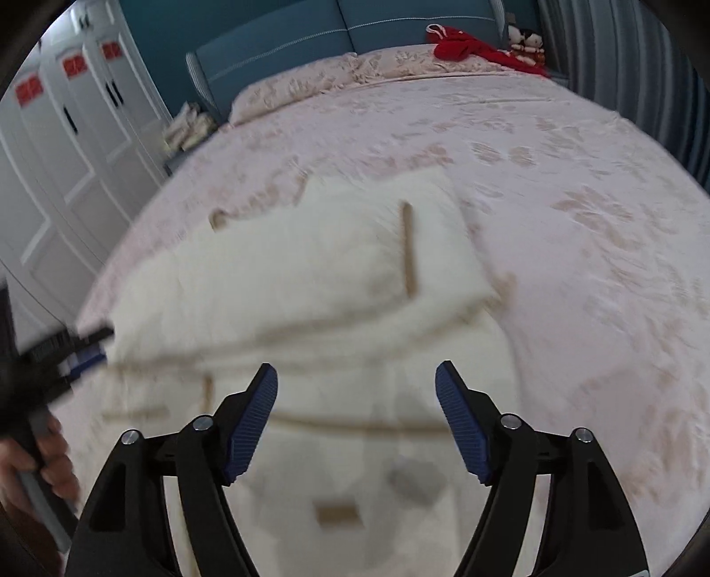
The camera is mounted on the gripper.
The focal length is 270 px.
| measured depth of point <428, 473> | 5 inches |
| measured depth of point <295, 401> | 8 inches |
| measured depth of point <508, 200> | 12 inches |
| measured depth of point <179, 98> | 51 inches |
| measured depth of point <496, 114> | 19 inches |
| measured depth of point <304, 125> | 27 inches |
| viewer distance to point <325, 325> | 9 inches |
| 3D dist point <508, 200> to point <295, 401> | 13 inches |
